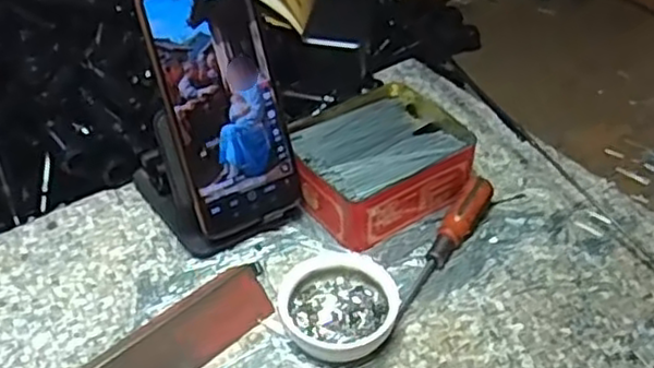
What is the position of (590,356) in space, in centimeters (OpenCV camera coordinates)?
(16.4, 10.7, 45.5)

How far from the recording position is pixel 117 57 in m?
0.609

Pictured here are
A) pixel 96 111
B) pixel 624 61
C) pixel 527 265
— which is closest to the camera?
pixel 527 265

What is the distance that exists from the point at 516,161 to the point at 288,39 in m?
0.219

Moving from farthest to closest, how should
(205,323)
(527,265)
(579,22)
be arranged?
(579,22) → (527,265) → (205,323)

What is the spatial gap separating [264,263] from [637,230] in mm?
274

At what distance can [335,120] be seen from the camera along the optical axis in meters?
0.569

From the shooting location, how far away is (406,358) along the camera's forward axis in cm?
45.3

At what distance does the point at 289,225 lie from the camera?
0.542m

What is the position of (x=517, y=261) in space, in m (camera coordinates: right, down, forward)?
(0.133, 0.054, 0.515)

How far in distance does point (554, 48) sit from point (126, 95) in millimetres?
460

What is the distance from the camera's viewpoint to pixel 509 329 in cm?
47.0

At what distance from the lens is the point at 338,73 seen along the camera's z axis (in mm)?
640

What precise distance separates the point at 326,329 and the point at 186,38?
0.662ft

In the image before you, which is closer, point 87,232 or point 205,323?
point 205,323

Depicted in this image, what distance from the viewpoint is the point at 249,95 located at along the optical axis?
500mm

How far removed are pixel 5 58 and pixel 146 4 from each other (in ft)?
0.617

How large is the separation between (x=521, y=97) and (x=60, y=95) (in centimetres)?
42.7

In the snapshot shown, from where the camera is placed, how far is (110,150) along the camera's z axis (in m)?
0.568

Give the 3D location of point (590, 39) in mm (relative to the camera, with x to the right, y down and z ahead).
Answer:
(293, -160, 815)

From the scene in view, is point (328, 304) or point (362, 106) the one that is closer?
point (328, 304)

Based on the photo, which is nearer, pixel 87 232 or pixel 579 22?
pixel 87 232

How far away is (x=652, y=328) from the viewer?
0.470 meters
